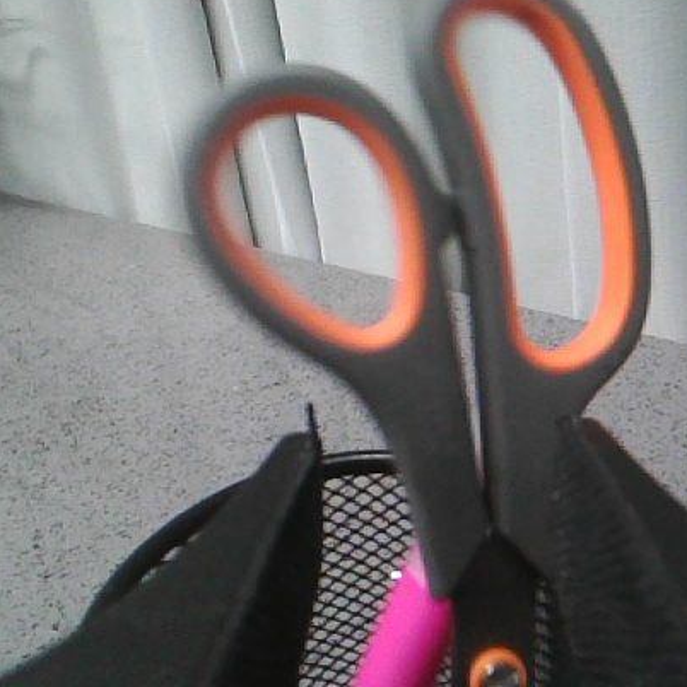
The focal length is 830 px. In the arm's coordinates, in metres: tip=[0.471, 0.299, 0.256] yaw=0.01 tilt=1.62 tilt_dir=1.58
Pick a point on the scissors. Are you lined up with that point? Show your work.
Scissors: at (486, 503)
Going straight down, the gripper lands at: (476, 685)
Gap right in the image ~ 0.005 m
Gap up in the image ~ 0.013 m
Image right, in the arm's axes = (cos(yaw), sin(yaw)) = (cos(0.01), sin(0.01)) = (1.000, 0.010)
Image up, in the arm's axes = (-sin(yaw), cos(yaw)) = (-0.010, 1.000)
Move = gap right * image right + gap up * image up = 0.005 * (1.000, 0.010) + 0.013 * (-0.010, 1.000) = (0.005, 0.013) m
New position = tip + move = (0.471, 0.299) + (0.005, 0.013) = (0.476, 0.312) m
Length of the move = sqrt(0.005**2 + 0.013**2) = 0.014 m
Lined up (within 0.02 m)? 0.014 < 0.02, so yes
